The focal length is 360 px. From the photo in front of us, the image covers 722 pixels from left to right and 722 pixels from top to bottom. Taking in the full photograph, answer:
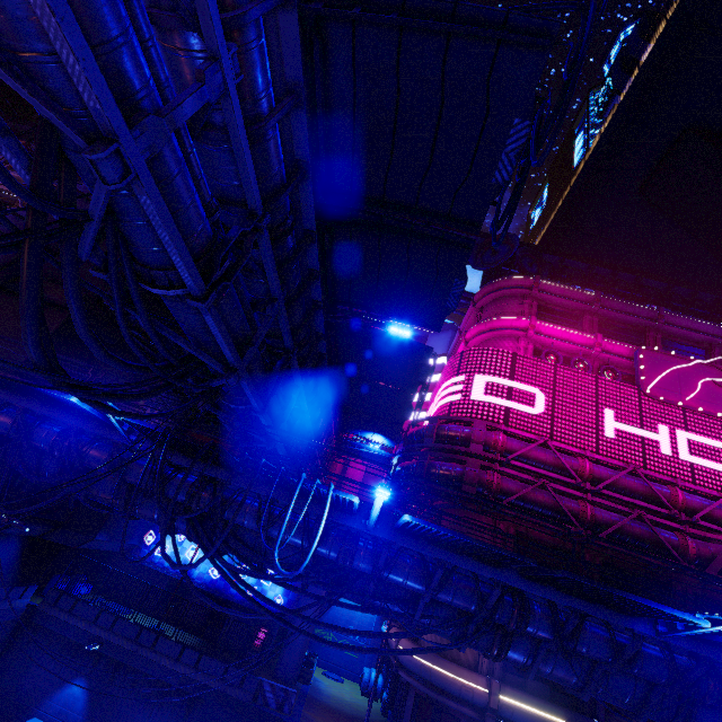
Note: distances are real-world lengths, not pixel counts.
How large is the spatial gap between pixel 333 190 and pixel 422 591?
36.9ft

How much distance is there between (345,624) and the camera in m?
30.0

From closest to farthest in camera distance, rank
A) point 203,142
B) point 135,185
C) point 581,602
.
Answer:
1. point 135,185
2. point 203,142
3. point 581,602

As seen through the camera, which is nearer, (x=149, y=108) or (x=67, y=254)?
(x=149, y=108)

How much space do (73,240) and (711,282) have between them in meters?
81.7

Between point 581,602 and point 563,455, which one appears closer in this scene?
point 581,602

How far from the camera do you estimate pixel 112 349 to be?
2189 cm

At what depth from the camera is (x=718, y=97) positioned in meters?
40.8

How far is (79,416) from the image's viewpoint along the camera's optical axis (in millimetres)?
11109

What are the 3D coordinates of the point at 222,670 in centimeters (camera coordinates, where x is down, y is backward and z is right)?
(1570, -1830, -700)

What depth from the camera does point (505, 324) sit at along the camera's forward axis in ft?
95.9

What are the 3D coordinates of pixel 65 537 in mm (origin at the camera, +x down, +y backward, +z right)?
(10331, -21125, -17263)

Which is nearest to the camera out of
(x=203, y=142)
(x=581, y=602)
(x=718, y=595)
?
(x=203, y=142)

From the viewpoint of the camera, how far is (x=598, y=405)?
24328 mm

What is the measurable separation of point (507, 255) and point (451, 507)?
77.5ft

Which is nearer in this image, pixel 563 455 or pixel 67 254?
pixel 67 254

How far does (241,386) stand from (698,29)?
6078 centimetres

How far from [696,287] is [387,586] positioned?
151 ft

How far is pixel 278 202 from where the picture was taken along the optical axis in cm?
786

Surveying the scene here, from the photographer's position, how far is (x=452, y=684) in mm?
17656

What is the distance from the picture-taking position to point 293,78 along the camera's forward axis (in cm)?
699

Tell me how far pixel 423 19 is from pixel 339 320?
884 centimetres

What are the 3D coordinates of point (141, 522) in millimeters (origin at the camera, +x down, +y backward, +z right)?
(11715, -26125, -15879)
